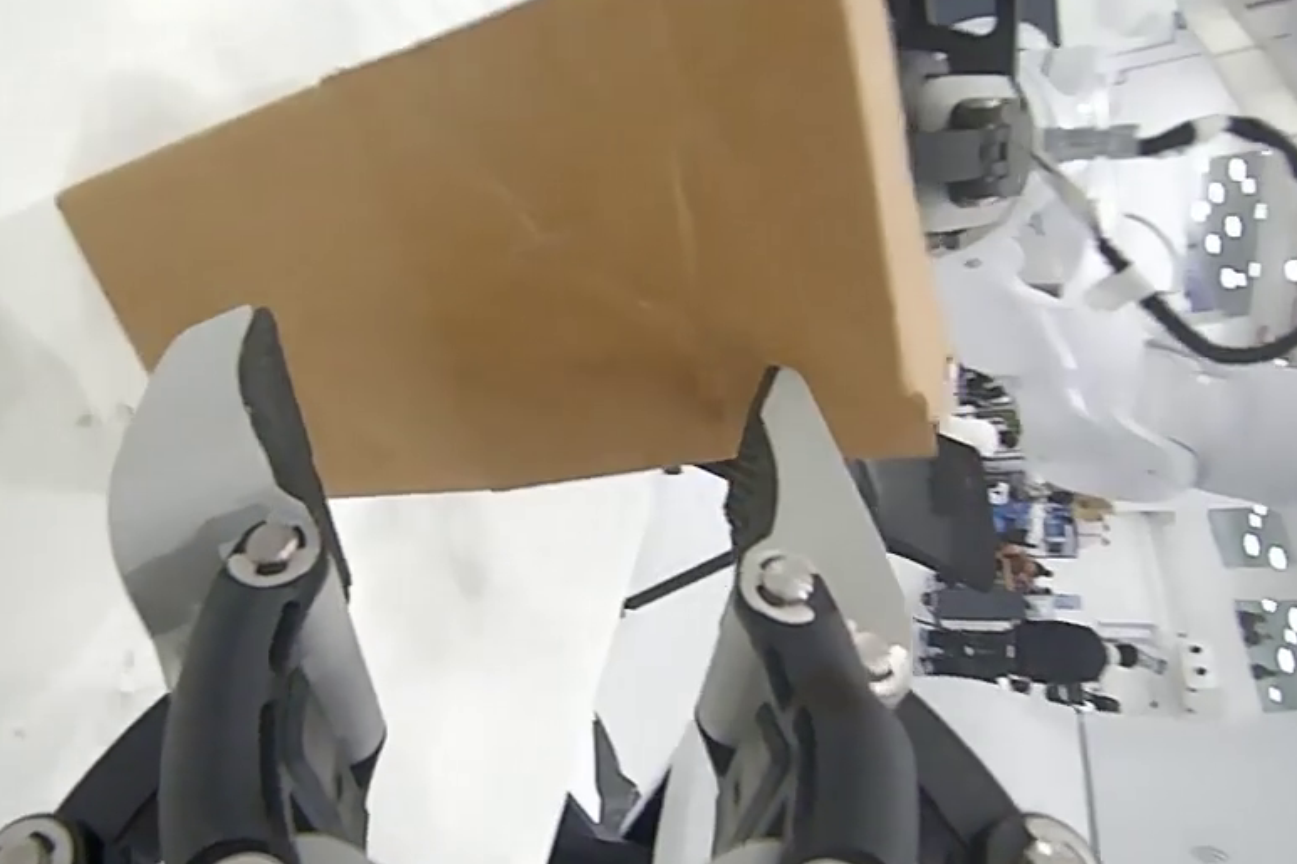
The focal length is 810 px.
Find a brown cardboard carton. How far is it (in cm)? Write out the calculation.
Pixel: (537, 244)
Endpoints: (451, 35), (623, 470)
Size in pixels = √((623 − 451)² + (470 − 35)²) = 468 px
True size ≈ 8.0 cm
Depth = focal length × true size / size in pixels = 810 × 8.0 / 468 = 13.8 cm
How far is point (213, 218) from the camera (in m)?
0.16
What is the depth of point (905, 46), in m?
0.26
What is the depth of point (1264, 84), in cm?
577.0
